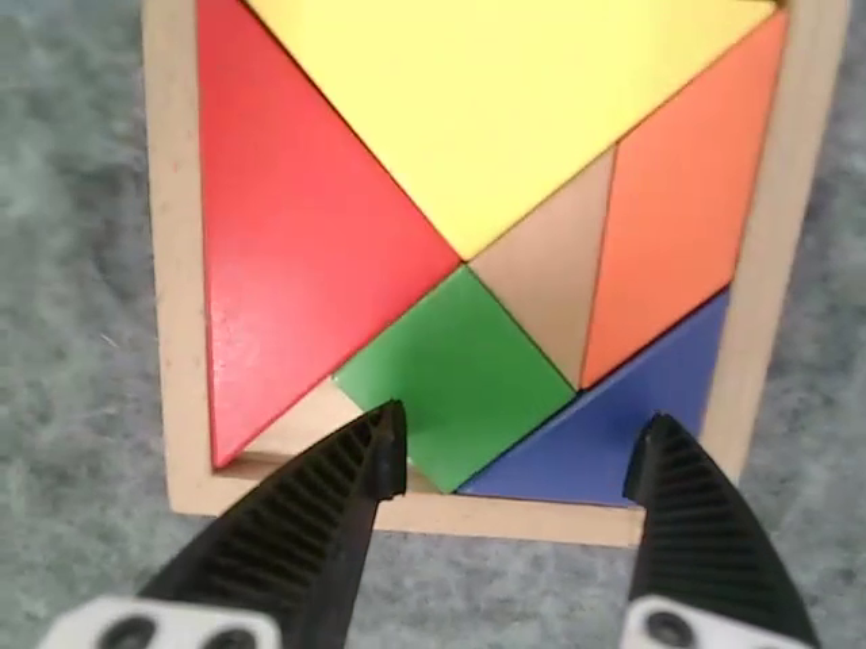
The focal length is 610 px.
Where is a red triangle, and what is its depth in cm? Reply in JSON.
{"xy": [299, 245], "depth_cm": 11.7}
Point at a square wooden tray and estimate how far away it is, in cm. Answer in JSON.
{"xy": [168, 271], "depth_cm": 11.9}
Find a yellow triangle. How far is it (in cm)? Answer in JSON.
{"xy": [501, 95], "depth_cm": 10.9}
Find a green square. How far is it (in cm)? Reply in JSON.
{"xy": [460, 377], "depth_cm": 12.3}
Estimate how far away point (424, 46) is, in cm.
10.7
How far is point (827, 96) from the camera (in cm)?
10.8
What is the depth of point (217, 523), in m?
0.088
